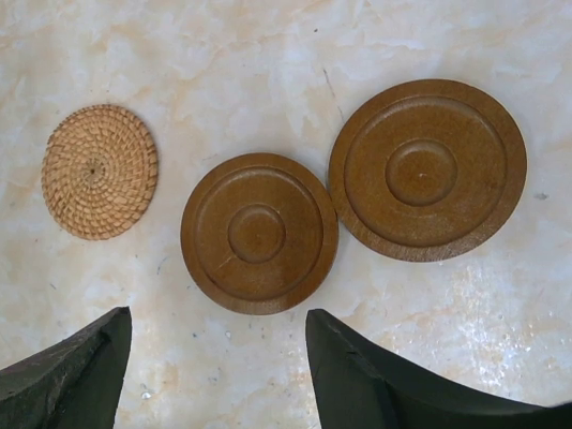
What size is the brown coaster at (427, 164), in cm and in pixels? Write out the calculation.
True span ≈ 10.8 cm
Opposite edges: (427, 80), (427, 261)
Span in the image = 261 − 80 = 181 px
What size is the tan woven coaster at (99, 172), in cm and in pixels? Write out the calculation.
True span ≈ 10.5 cm
Opposite edges: (99, 105), (99, 238)
Span in the image = 238 − 105 = 133 px
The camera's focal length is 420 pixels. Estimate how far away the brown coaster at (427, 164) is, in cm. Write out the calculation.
Depth = focal length × true span / span in the image = 420 × 10.8 / 181 = 25.1 cm
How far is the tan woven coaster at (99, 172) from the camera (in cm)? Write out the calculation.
Depth = focal length × true span / span in the image = 420 × 10.5 / 133 = 33.2 cm
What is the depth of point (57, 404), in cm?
8.3
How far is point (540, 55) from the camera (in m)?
0.240
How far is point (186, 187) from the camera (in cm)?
31.0
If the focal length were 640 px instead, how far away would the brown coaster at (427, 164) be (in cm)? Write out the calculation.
Depth = focal length × true span / span in the image = 640 × 10.8 / 181 = 38.2 cm
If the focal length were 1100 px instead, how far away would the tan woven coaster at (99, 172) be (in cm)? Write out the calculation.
Depth = focal length × true span / span in the image = 1100 × 10.5 / 133 = 86.8 cm
